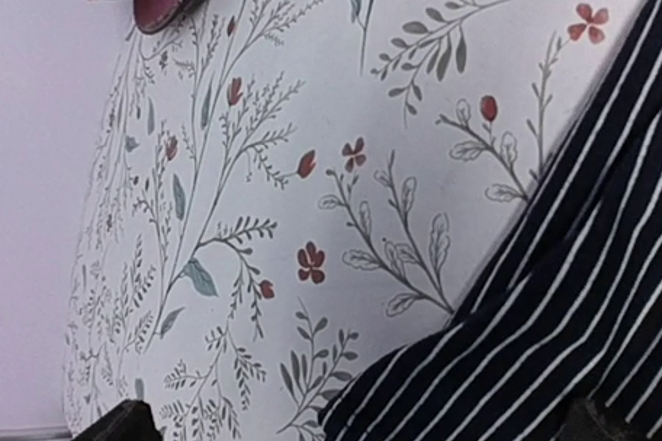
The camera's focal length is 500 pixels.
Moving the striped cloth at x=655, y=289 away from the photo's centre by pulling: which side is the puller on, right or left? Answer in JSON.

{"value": "right"}

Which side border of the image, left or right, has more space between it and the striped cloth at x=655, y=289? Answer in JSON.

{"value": "left"}

